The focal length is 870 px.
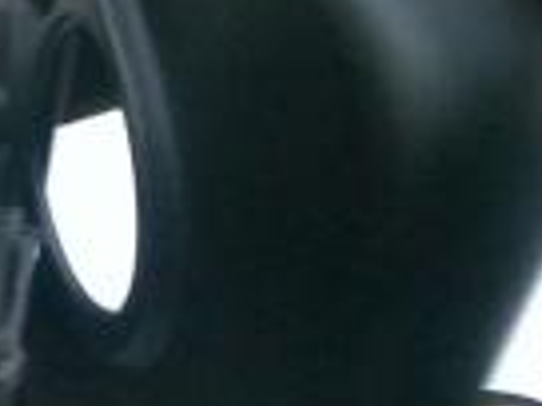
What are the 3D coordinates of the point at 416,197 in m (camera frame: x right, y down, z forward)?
(0.010, 0.000, 0.064)

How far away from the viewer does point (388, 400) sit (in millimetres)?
73

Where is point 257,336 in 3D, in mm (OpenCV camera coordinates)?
(-1, 12, 79)

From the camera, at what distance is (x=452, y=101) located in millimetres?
62

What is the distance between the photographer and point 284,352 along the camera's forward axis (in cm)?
7.7

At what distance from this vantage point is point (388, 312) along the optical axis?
0.226 ft

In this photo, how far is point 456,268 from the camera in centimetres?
6.7

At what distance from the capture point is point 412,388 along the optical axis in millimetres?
72

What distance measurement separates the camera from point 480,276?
2.68 inches

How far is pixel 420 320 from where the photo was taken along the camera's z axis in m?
0.069

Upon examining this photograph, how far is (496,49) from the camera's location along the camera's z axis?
63 millimetres

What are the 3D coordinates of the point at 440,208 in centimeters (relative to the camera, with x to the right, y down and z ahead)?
(1.1, 0.1, 6.5)
